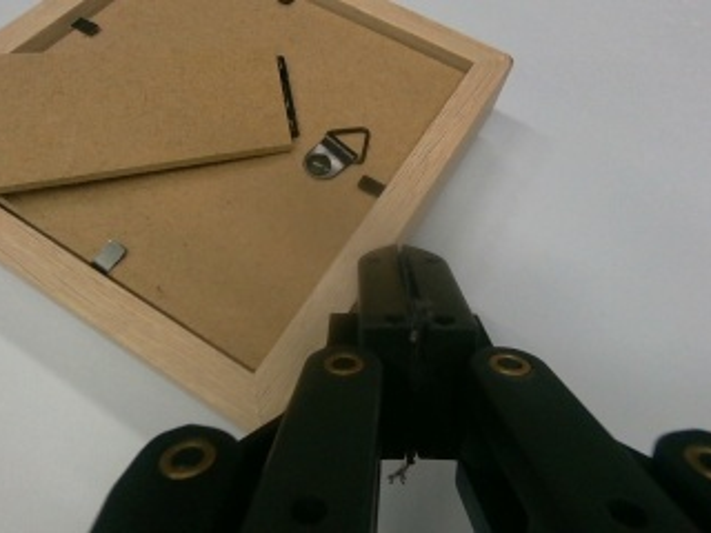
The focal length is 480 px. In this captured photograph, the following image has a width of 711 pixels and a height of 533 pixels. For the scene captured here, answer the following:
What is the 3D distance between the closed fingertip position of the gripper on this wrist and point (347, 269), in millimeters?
32

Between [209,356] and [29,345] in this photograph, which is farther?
[29,345]

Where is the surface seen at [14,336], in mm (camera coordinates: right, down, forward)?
(-114, 23, 159)

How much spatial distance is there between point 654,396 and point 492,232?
7.8cm

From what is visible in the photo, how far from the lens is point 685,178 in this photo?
8.08 inches

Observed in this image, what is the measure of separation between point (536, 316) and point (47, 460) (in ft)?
0.542

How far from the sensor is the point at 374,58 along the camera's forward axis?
201 mm

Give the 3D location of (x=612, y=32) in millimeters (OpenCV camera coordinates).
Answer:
(130, -119, 244)

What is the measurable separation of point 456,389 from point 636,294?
136 millimetres

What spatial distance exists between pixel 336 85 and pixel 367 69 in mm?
16

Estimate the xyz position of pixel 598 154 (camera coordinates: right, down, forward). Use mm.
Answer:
(104, -48, 207)

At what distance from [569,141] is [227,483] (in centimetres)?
20.5

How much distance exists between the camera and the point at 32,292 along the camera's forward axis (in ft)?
0.543

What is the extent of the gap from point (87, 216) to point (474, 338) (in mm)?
141

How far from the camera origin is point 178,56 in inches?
7.54

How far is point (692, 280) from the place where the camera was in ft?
0.602

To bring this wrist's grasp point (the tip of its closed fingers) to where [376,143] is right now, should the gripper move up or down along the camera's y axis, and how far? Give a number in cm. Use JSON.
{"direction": "up", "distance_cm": 5.3}

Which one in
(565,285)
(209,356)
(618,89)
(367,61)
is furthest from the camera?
(618,89)

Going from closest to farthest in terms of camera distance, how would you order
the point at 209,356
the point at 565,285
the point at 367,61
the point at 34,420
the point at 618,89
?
the point at 209,356
the point at 34,420
the point at 565,285
the point at 367,61
the point at 618,89

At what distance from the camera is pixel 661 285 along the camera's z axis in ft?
0.595

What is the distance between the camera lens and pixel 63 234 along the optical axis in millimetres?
156

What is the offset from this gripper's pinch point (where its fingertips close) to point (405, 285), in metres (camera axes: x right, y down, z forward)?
(0.002, -0.003, -0.023)

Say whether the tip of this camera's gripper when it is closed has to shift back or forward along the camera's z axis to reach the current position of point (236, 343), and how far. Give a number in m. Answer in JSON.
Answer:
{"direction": "forward", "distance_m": 0.027}

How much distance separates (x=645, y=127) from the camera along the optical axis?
0.216m

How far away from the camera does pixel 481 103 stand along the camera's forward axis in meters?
0.184

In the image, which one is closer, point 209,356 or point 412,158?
point 209,356

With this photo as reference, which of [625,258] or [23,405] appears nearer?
[23,405]
